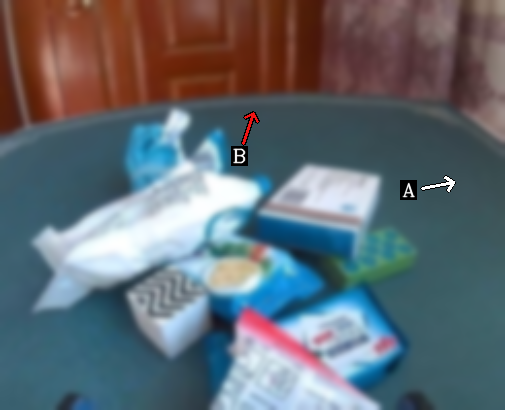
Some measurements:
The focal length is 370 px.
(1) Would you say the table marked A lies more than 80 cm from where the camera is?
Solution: No.
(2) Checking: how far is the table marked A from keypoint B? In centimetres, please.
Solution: Somewhere around 25.4 cm.
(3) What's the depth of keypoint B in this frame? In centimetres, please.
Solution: Estimated at 46.5 cm.
